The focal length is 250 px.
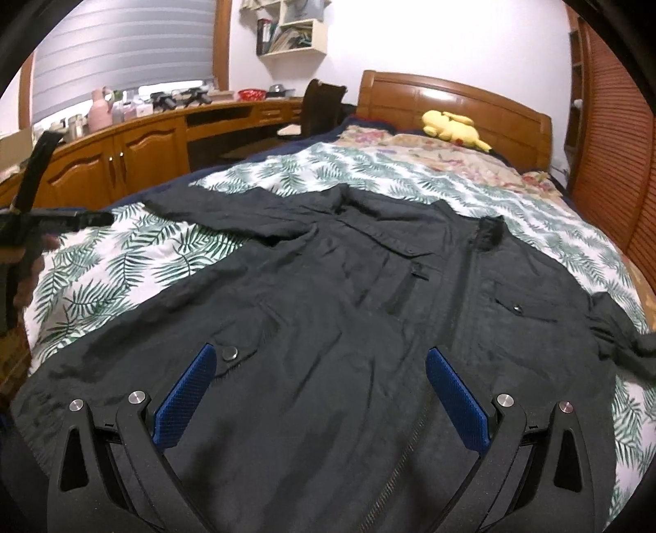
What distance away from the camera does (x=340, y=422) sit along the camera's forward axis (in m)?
0.137

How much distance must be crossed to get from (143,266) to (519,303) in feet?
1.692

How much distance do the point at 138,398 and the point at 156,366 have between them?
124 millimetres

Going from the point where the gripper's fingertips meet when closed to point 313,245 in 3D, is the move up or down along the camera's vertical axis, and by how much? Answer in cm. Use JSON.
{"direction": "up", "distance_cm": 6.9}

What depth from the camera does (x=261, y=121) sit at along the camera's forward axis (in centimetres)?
141.0

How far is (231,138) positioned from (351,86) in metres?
1.053

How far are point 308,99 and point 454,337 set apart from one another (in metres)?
1.278

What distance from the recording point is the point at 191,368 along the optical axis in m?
0.084

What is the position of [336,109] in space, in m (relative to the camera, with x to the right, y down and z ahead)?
(0.097, -1.023, 1.353)

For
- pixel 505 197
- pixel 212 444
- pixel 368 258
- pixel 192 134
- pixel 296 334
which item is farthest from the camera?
pixel 192 134

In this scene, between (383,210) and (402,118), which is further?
(402,118)

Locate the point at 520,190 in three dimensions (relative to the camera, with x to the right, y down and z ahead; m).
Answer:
(0.825, -0.336, 0.762)

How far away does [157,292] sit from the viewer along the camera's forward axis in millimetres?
253

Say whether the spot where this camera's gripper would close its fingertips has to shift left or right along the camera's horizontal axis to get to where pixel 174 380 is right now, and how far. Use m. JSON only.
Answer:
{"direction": "left", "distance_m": 0.055}

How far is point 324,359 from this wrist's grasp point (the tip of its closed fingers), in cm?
6.2

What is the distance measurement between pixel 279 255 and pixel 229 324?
0.111 metres

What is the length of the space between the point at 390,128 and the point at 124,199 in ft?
4.937

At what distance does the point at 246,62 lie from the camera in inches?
57.00

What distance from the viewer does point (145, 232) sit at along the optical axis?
352 millimetres

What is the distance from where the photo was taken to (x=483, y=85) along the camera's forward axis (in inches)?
44.32

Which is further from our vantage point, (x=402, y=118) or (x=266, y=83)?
(x=266, y=83)

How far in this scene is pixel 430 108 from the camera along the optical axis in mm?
1340

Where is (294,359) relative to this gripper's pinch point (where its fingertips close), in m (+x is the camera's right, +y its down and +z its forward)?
(-0.021, 0.029, 0.054)

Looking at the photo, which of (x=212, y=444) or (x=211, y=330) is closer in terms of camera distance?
(x=212, y=444)

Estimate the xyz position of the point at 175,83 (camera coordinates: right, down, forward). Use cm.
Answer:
(-96.7, -124.7, 110.7)

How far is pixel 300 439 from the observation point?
4.89 inches

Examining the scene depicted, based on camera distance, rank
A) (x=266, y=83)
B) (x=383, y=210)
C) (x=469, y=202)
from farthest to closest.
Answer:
(x=266, y=83), (x=469, y=202), (x=383, y=210)
